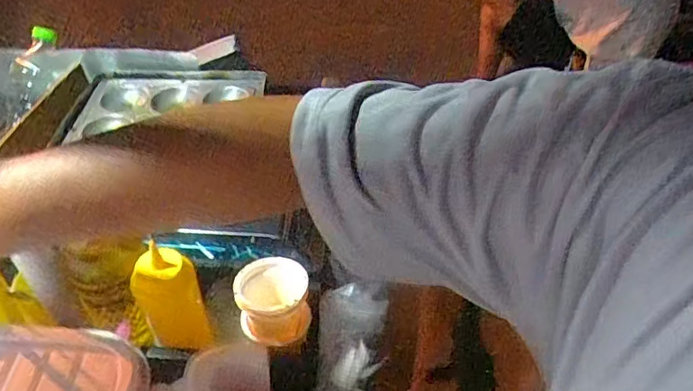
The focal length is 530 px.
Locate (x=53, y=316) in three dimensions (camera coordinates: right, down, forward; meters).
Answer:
(-0.292, 0.120, 0.526)

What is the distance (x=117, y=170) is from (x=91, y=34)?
0.815 m

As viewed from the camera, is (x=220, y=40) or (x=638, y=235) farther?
(x=220, y=40)

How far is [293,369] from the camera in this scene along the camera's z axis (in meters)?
0.545

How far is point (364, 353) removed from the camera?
563 millimetres

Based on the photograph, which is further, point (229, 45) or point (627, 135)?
point (229, 45)

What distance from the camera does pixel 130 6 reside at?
2.956ft

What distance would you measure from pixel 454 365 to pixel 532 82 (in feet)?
1.184

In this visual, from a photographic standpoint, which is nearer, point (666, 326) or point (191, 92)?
point (666, 326)

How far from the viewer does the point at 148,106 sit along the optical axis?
2.368ft

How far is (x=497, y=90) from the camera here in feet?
0.942

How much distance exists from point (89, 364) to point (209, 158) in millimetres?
249

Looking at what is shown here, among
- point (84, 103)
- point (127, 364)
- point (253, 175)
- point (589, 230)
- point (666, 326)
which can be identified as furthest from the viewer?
point (84, 103)

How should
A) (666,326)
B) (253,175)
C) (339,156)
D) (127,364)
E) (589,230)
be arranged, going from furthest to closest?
(127,364) > (253,175) > (339,156) > (589,230) > (666,326)

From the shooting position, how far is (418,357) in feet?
1.816

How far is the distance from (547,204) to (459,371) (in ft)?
1.109

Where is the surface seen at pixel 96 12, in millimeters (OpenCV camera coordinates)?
(-448, -329, 947)

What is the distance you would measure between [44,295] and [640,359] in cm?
50.4

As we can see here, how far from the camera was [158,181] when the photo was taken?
1.109 feet

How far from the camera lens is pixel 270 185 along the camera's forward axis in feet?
1.164

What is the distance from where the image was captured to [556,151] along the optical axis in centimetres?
25.5

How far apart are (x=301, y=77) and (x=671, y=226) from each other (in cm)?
73.4

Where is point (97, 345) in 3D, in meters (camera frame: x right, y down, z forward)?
(-0.220, 0.132, 0.467)
